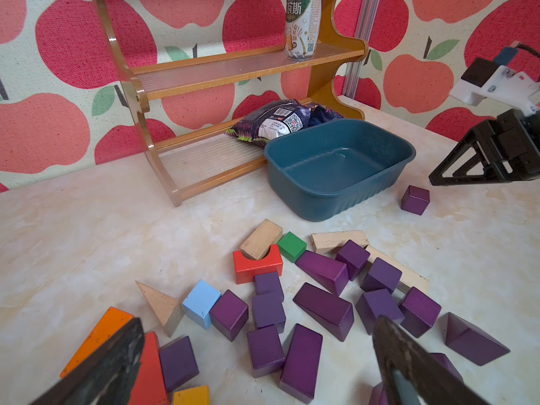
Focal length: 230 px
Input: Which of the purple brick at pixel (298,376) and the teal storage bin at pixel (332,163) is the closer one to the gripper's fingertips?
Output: the purple brick
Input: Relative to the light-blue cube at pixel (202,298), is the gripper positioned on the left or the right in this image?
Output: right
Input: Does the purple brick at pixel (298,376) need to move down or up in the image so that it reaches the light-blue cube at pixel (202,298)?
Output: up
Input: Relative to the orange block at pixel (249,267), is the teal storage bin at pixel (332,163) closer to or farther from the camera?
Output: farther
